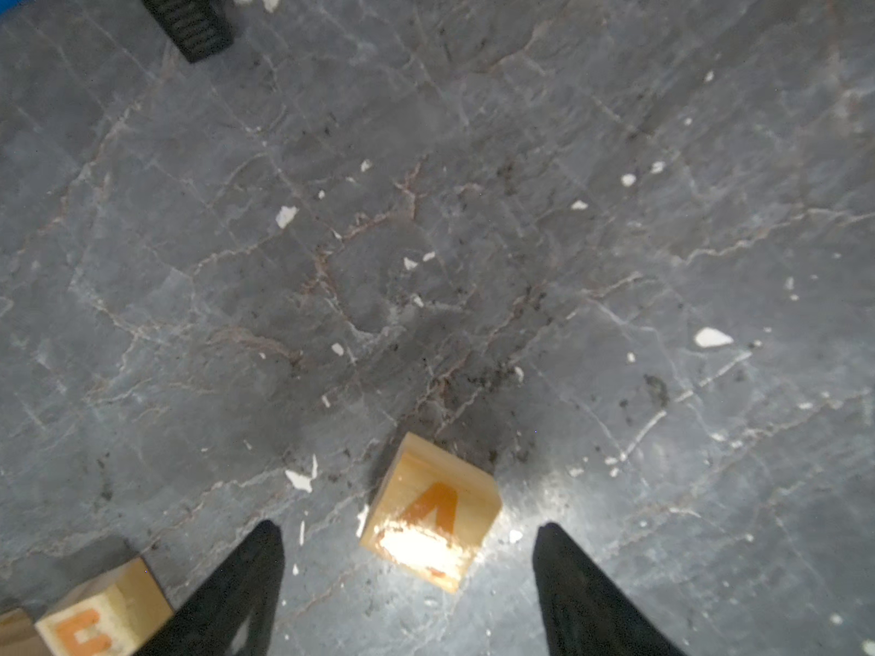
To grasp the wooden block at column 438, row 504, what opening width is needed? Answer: 30 mm.
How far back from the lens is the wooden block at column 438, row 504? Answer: 97 mm.
